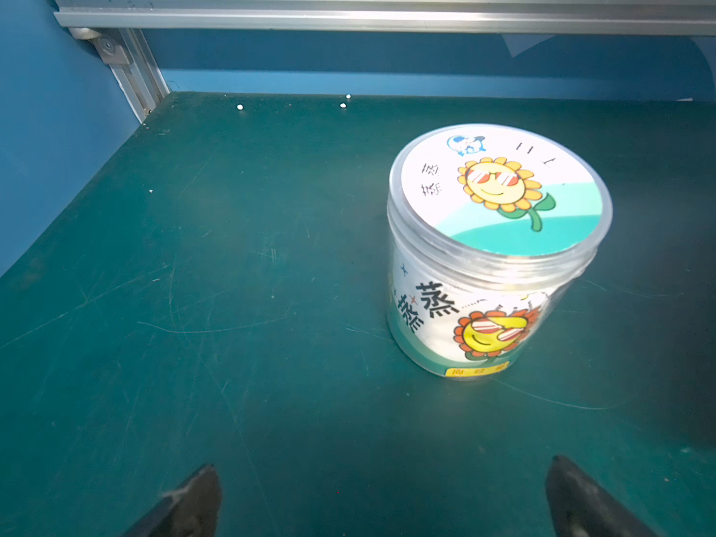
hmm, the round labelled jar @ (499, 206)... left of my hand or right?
Pretty sure it's right.

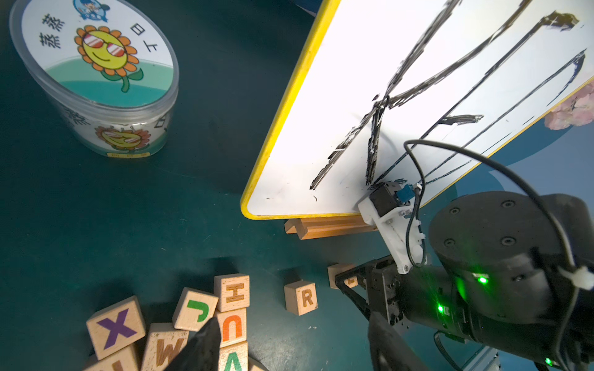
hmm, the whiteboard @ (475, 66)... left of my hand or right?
Pretty sure it's right.

